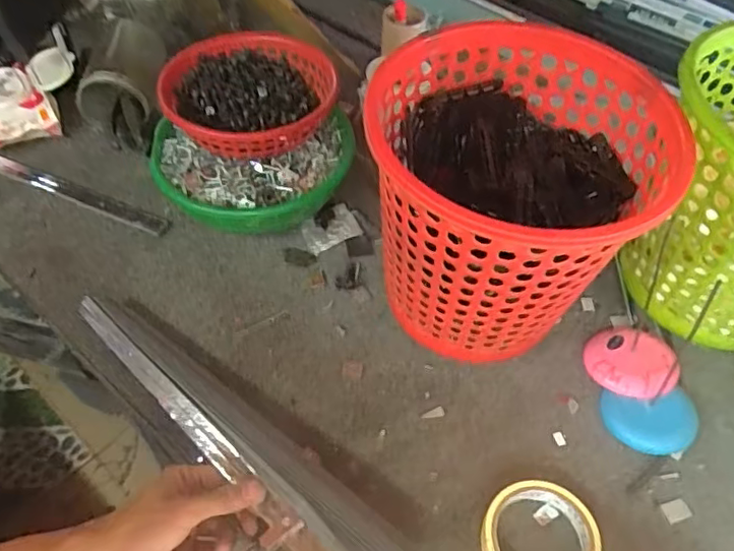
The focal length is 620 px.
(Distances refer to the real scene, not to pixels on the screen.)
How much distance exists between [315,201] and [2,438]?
1237 millimetres

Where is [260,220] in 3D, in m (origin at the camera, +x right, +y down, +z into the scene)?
(-0.111, -0.058, 0.648)

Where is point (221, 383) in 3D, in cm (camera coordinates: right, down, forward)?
(-13.6, 10.1, 57.9)

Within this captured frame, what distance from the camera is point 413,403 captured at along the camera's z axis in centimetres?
60.0

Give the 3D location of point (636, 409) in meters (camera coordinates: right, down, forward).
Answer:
(0.257, 0.127, 0.588)

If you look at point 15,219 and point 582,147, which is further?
point 15,219

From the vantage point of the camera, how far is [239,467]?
502 millimetres

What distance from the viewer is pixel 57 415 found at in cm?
155.1

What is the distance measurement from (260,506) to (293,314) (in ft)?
0.727

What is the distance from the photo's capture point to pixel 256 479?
0.495 metres

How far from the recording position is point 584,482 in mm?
558

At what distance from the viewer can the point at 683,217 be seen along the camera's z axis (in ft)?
1.831

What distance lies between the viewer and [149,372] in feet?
1.823

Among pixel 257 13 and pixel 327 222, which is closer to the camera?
pixel 327 222

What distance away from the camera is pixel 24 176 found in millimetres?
716

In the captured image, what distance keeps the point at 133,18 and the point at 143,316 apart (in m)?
0.407

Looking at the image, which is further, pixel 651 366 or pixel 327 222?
pixel 327 222

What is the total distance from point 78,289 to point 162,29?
0.347 m

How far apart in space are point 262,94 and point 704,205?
448 millimetres

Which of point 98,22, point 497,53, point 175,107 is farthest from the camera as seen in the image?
point 98,22

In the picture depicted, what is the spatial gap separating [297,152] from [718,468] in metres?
0.521

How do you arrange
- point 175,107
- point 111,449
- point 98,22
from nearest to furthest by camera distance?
point 175,107, point 98,22, point 111,449

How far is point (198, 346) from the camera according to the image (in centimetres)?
61.4
